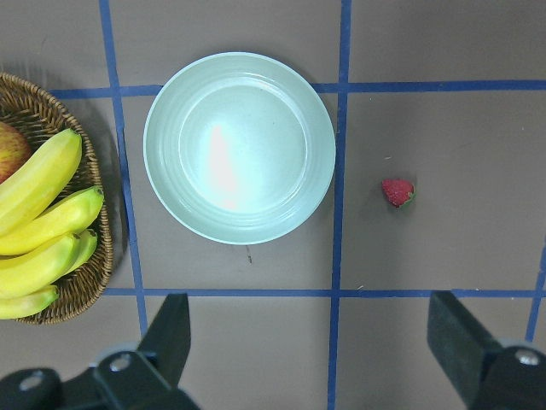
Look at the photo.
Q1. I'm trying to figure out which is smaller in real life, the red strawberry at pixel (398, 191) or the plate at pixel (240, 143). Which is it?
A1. red strawberry

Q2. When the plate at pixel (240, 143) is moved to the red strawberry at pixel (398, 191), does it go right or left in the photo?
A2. right

